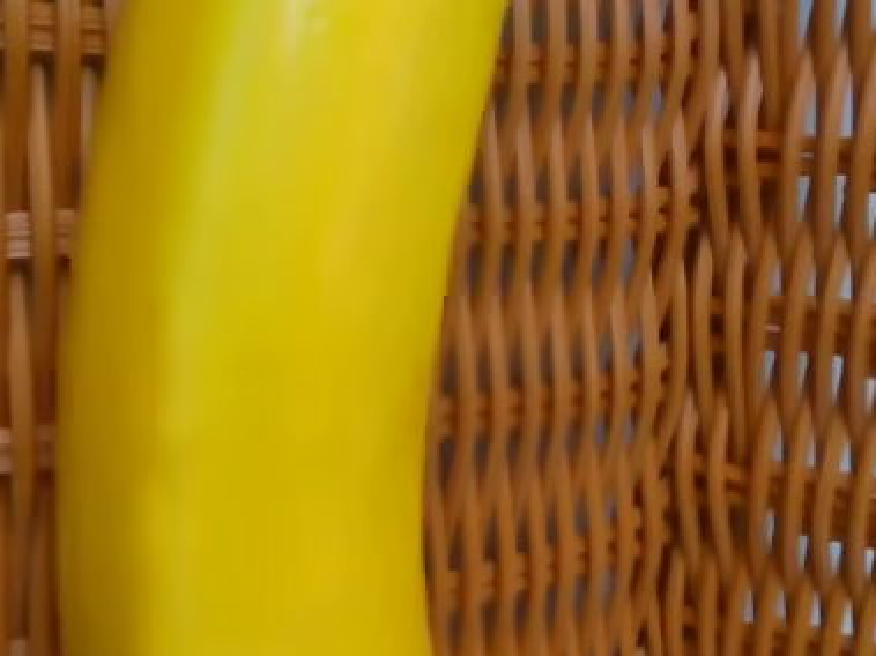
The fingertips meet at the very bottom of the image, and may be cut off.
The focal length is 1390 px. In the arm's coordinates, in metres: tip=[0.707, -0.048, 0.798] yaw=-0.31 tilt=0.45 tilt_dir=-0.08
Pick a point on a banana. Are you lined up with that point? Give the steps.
Banana: pixel (269, 306)
Where the gripper would land: (379, 507)
Error right in the picture ~ -0.010 m
Error up in the picture ~ 0.023 m
Picture right, in the arm's axes = (cos(yaw), sin(yaw)) = (cos(-0.31), sin(-0.31)) = (0.952, -0.305)
Picture up, in the arm's axes = (-sin(yaw), cos(yaw)) = (0.305, 0.952)
Move = error right * picture right + error up * picture up = -0.010 * (0.952, -0.305) + 0.023 * (0.305, 0.952) = (-0.003, 0.025) m
Goal = tip + move = (0.707, -0.048) + (-0.003, 0.025) = (0.704, -0.023) m
Length of the move = sqrt((-0.003)**2 + 0.025**2) = 0.025 m
Lined up (within 0.02 m)? 0.025 >= 0.02, so no
